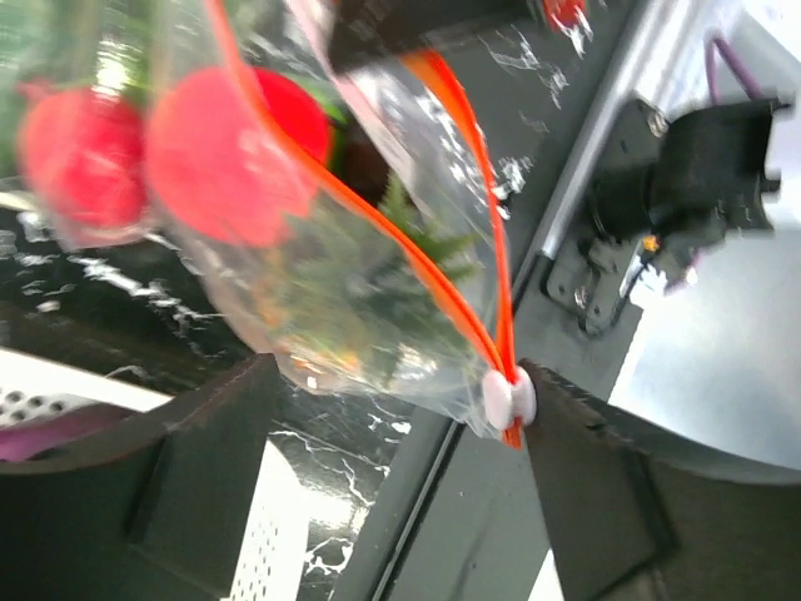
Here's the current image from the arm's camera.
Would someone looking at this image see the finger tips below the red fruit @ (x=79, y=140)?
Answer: Yes
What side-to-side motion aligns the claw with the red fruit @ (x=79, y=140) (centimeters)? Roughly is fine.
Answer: Left 16 centimeters
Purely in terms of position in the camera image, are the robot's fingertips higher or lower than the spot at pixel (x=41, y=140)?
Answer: Lower
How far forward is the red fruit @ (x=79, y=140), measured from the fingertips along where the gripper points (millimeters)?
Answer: 141 millimeters
